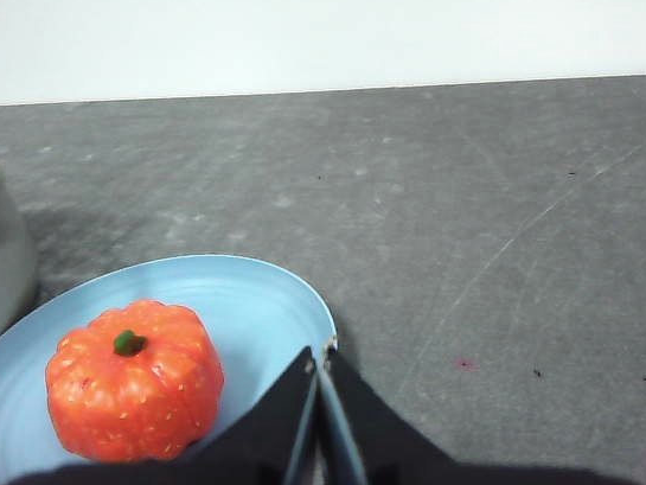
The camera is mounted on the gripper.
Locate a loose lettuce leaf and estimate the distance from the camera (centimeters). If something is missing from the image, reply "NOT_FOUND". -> NOT_FOUND
